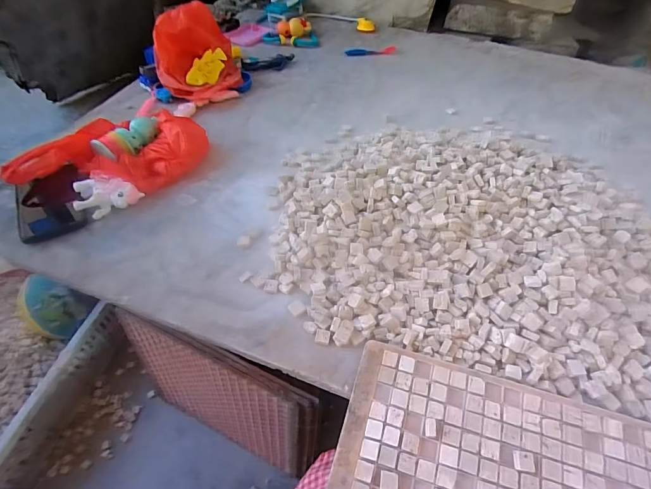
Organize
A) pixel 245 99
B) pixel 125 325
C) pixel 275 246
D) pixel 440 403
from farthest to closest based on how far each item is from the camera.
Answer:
1. pixel 245 99
2. pixel 125 325
3. pixel 275 246
4. pixel 440 403

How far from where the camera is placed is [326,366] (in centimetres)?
39.5

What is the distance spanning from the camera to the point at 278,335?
41.5cm

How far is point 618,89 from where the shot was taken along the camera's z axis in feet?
2.58

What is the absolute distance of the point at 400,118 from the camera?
692 millimetres

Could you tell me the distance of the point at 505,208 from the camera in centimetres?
47.3

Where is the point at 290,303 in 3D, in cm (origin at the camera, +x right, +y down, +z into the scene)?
(-4.1, 6.9, 43.8)

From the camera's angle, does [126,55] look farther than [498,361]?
Yes

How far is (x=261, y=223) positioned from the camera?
0.52 meters

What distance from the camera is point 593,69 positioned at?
83.3 centimetres

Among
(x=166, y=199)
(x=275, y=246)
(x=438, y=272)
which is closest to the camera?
(x=438, y=272)

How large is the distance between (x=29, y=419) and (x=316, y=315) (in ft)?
2.08

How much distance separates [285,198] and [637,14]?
1.40 meters

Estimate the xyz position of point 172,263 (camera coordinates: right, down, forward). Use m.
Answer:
(-0.197, 0.024, 0.477)

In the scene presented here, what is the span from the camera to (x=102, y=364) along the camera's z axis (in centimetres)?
82.6

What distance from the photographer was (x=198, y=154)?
589mm

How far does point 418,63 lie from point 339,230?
573 millimetres

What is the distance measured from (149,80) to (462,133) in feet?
1.97

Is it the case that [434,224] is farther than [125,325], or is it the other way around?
[125,325]

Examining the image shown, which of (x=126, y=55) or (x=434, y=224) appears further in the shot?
(x=126, y=55)

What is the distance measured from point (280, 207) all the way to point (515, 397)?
0.37m

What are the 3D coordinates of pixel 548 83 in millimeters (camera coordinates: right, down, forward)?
(473, -340, 783)

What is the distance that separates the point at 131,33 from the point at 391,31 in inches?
38.72
